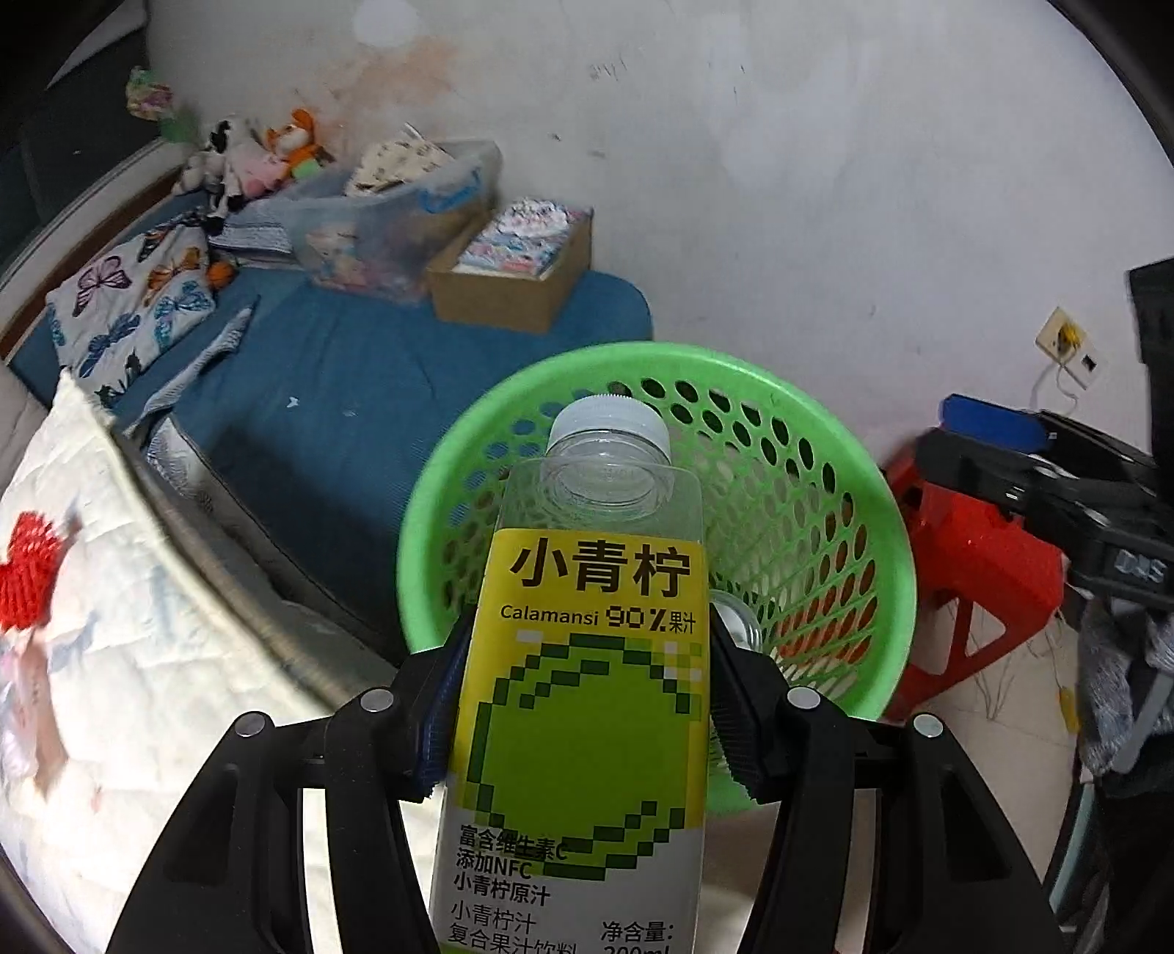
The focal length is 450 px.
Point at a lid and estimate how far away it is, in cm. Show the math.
Position in the image: (596, 412)
Edges: (554, 420), (667, 429)
Span in the image = √((667 − 554)² + (429 − 420)²) = 113 px
Actual span ≈ 3.4 cm
Depth = focal length × actual span ÷ span in the image = 450 × 3.4 ÷ 113 = 13.5 cm
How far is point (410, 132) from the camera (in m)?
0.666
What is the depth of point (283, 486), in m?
0.533
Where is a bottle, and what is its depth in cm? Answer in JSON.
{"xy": [572, 816], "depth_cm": 6.6}
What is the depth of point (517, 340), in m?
0.678
